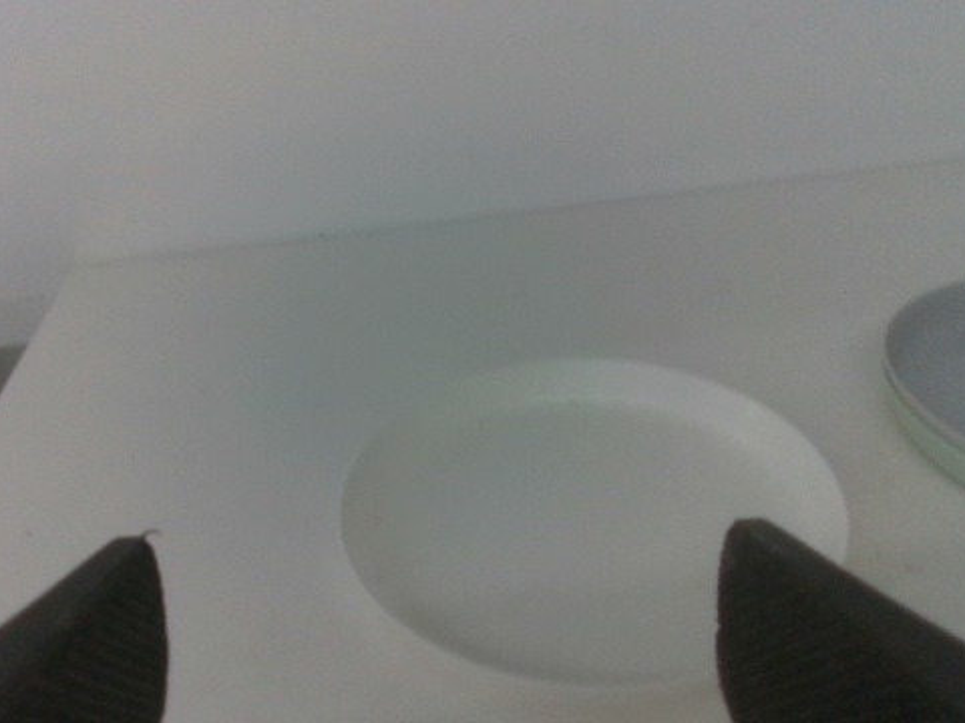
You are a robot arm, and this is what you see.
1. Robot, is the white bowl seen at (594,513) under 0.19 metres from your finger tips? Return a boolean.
false
